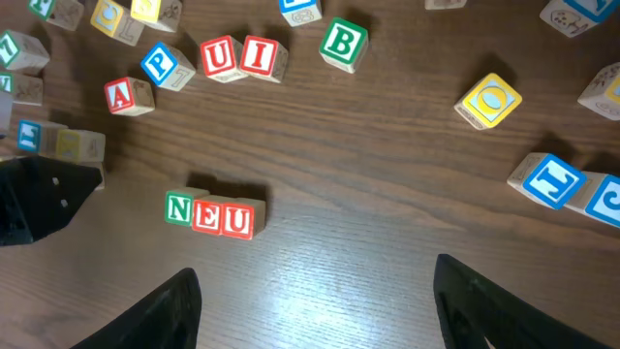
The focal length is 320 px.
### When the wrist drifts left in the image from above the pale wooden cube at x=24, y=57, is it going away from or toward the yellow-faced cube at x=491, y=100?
away from

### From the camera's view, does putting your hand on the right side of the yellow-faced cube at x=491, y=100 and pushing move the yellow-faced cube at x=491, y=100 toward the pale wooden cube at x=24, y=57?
yes

